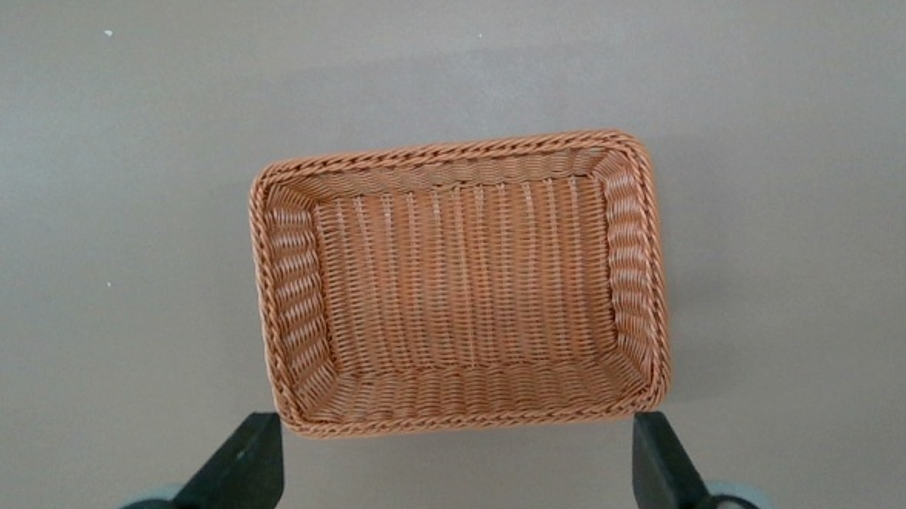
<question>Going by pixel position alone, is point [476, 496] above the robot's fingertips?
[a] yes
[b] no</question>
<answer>b</answer>
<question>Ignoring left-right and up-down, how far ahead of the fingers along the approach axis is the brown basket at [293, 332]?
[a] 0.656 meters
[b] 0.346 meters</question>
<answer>b</answer>
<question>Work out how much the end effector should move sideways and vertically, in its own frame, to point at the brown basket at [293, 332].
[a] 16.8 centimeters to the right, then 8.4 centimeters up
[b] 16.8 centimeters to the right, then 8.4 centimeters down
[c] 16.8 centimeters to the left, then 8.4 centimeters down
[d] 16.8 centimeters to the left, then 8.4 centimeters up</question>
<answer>c</answer>
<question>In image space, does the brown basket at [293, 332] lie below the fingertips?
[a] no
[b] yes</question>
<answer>a</answer>
